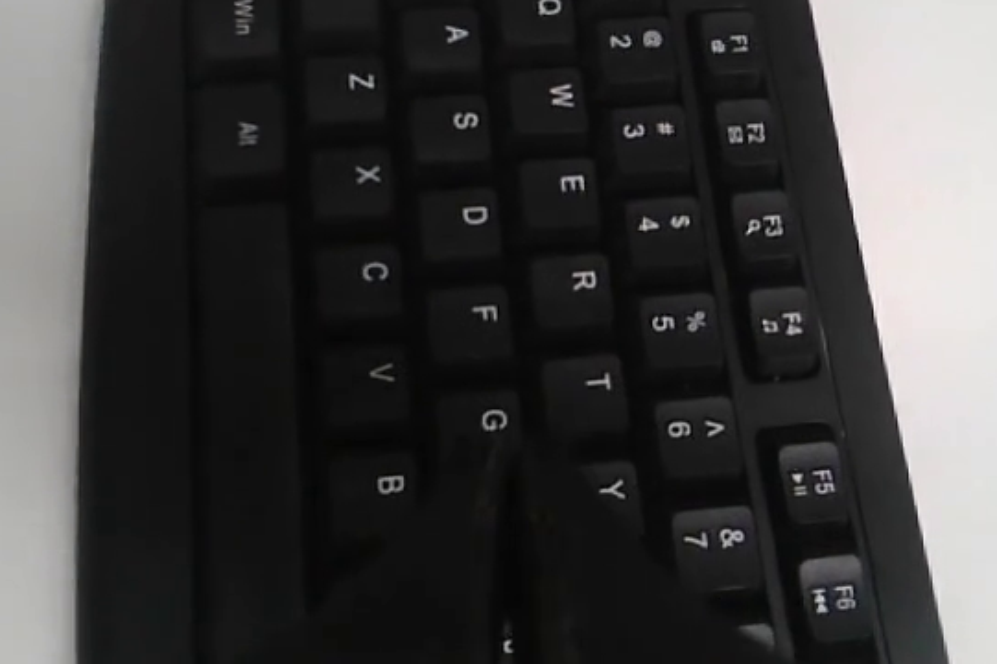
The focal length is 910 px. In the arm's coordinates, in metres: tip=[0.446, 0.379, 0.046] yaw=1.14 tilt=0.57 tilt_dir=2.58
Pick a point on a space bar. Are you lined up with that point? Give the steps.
Space bar: pixel (247, 419)
Going straight down, the gripper lands at: (486, 532)
Offset right in the picture ≈ -0.041 m
Offset up in the picture ≈ 0.019 m
Picture right, in the arm's axes = (cos(yaw), sin(yaw)) = (cos(1.14), sin(1.14)) = (0.418, 0.909)
Picture up, in the arm's axes = (-sin(yaw), cos(yaw)) = (-0.909, 0.418)
Move = offset right × picture right + offset up × picture up = -0.041 × (0.418, 0.909) + 0.019 × (-0.909, 0.418) = (-0.034, -0.029) m
Goal = tip + move = (0.446, 0.379) + (-0.034, -0.029) = (0.412, 0.350) m
Length of the move = √((-0.034)² + (-0.029)²) = 0.045 m
Lined up (within 0.02 m)? 0.045 ≥ 0.02, so no
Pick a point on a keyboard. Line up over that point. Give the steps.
Keyboard: pixel (465, 161)
Going straight down, the gripper lands at: (486, 532)
Offset right in the picture ≈ -0.005 m
Offset up in the picture ≈ 0.067 m
Picture right, in the arm's axes = (cos(yaw), sin(yaw)) = (cos(1.14), sin(1.14)) = (0.418, 0.909)
Picture up, in the arm's axes = (-sin(yaw), cos(yaw)) = (-0.909, 0.418)
Move = offset right × picture right + offset up × picture up = -0.005 × (0.418, 0.909) + 0.067 × (-0.909, 0.418) = (-0.063, 0.023) m
Goal = tip + move = (0.446, 0.379) + (-0.063, 0.023) = (0.383, 0.402) m
Length of the move = √((-0.063)² + 0.023²) = 0.067 m
Already lined up (within 0.02 m)? 0.067 ≥ 0.02, so no
